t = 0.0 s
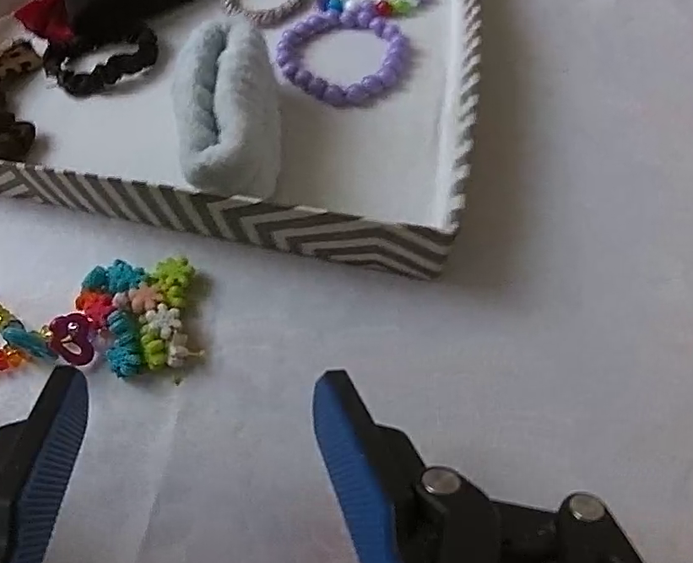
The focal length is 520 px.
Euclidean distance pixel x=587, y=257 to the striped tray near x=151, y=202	18 cm
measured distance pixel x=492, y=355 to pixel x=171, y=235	14 cm
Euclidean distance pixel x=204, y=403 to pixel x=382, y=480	11 cm
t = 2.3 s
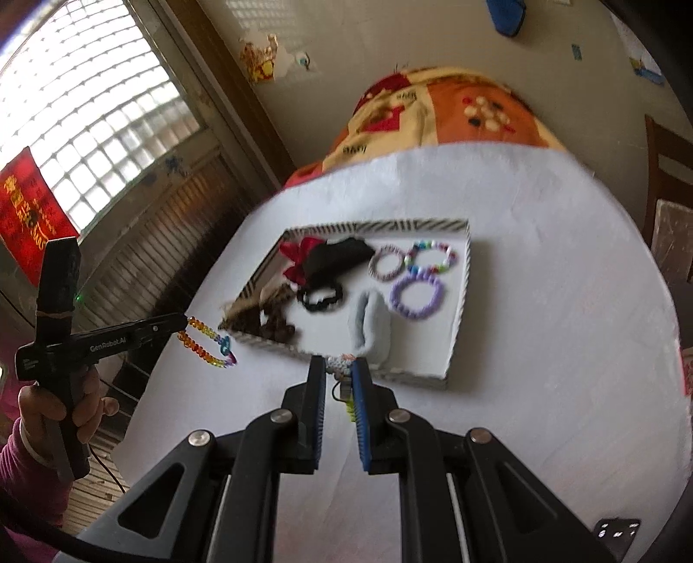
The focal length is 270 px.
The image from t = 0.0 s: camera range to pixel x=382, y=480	9 cm
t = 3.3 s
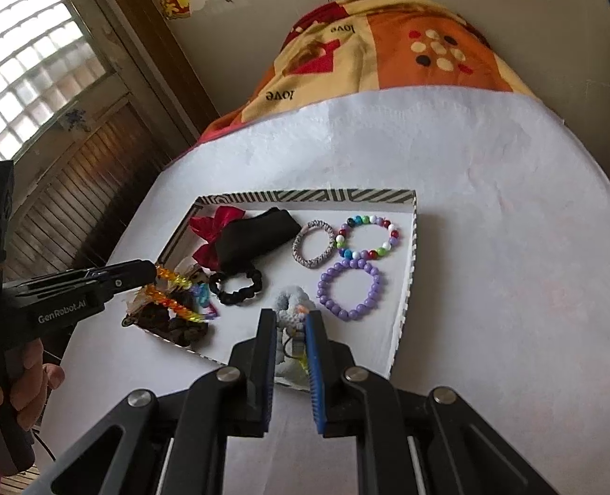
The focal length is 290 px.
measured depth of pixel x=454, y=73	36 cm
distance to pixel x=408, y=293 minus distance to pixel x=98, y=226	-32 cm
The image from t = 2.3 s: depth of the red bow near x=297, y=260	43 cm
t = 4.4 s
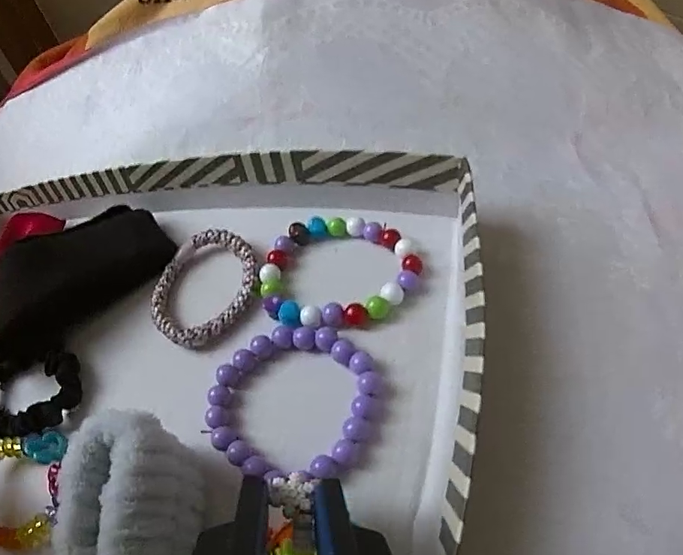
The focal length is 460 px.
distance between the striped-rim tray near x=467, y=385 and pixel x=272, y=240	12 cm
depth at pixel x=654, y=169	23 cm
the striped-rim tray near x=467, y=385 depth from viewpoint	14 cm
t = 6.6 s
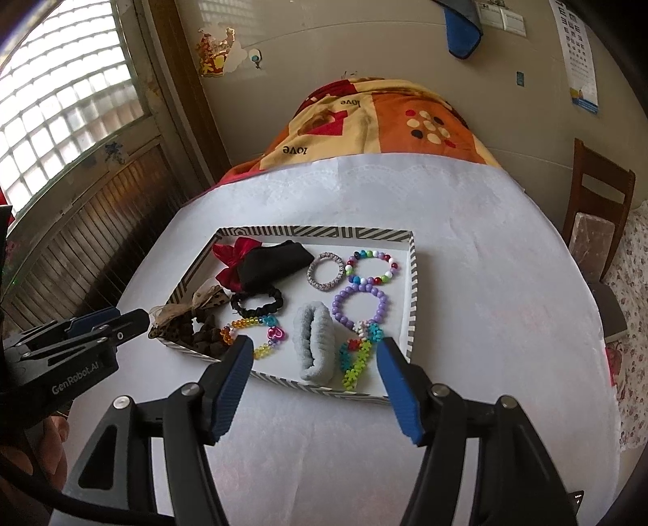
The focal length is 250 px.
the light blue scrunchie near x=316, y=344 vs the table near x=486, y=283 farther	the table
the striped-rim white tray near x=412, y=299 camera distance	26 cm
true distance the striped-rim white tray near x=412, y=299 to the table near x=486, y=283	13 cm
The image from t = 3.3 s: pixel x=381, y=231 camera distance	32 cm
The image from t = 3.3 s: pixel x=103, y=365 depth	33 cm
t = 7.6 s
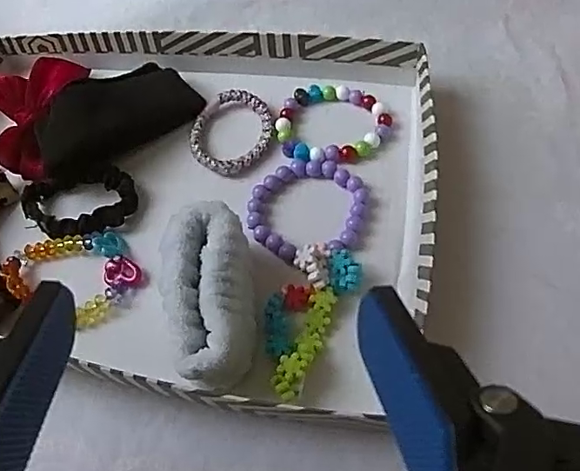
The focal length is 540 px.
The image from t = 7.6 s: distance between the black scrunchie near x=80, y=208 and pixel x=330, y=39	19 cm
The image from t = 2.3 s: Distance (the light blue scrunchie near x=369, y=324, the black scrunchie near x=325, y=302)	10 cm
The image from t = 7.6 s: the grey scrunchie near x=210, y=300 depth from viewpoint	22 cm
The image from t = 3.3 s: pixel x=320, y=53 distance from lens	50 cm
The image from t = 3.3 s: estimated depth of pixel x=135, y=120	62 cm
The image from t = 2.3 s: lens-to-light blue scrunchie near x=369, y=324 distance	27 cm
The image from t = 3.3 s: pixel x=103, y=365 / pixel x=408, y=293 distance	42 cm
